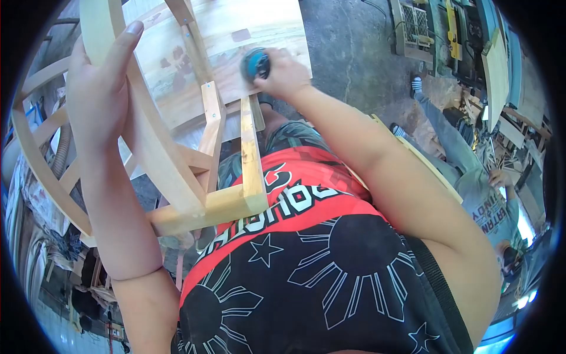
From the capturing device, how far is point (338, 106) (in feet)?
0.979

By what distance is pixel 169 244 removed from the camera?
123.0 centimetres

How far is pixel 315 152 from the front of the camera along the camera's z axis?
458 mm

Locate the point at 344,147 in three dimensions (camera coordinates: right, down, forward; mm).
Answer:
(120, -63, 308)

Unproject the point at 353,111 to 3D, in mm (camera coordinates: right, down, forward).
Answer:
(132, -124, 281)

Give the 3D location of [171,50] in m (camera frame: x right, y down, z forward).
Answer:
(-0.289, -0.359, 0.330)

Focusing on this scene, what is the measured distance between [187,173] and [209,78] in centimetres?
37.2

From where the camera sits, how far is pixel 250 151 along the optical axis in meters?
0.283

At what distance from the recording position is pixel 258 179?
23.5 centimetres

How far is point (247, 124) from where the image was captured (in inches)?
13.93

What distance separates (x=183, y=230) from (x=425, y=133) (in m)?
2.129

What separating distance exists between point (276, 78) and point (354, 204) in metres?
0.315

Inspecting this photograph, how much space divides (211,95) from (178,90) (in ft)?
0.381

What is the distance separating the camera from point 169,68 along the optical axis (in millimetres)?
365

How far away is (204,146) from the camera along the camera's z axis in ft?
1.079

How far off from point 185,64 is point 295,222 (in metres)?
0.498

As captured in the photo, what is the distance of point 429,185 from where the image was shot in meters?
0.172

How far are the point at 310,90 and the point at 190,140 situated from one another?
1.554ft
